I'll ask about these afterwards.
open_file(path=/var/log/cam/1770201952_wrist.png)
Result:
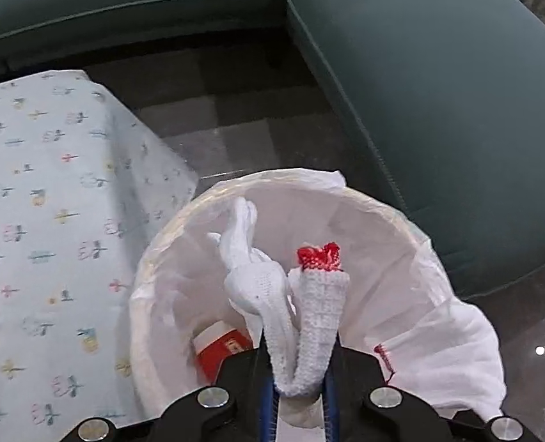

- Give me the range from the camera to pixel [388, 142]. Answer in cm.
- Roughly 56.3 cm
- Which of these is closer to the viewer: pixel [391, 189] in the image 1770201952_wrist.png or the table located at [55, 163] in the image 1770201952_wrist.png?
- The table located at [55, 163] in the image 1770201952_wrist.png
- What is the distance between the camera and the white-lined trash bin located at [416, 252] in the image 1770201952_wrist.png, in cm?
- Roughly 31.3 cm
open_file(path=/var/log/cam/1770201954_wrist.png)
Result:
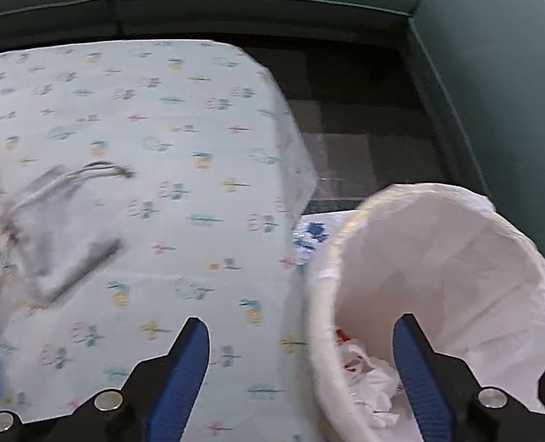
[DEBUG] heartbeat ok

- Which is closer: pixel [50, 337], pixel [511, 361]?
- Pixel [50, 337]
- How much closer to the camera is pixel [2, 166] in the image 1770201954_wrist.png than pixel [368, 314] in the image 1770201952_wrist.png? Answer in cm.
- 8.6 cm
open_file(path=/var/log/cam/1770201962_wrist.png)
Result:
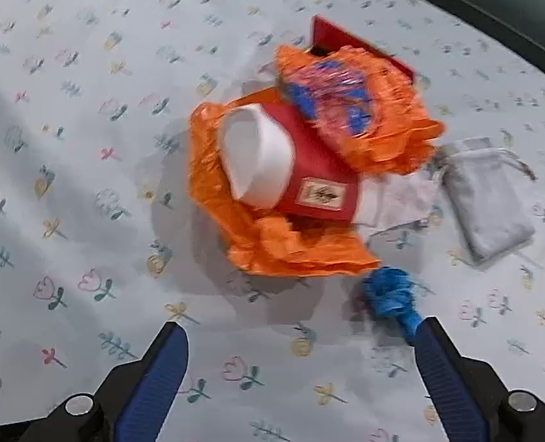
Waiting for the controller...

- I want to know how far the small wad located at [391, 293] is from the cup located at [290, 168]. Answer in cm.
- Roughly 9.5 cm
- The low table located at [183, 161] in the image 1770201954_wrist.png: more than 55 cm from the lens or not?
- No
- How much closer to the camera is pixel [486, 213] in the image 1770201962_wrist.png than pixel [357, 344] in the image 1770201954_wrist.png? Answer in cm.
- 18.3 cm
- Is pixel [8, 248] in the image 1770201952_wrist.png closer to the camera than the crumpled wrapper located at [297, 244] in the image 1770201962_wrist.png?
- No
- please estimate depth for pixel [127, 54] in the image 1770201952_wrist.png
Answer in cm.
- Roughly 102.4 cm
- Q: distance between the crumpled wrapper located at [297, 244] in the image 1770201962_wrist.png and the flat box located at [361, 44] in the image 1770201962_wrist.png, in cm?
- Roughly 17.4 cm
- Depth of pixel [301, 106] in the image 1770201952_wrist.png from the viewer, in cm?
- Roughly 103.4 cm
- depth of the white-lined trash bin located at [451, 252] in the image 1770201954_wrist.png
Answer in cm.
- Roughly 37.9 cm
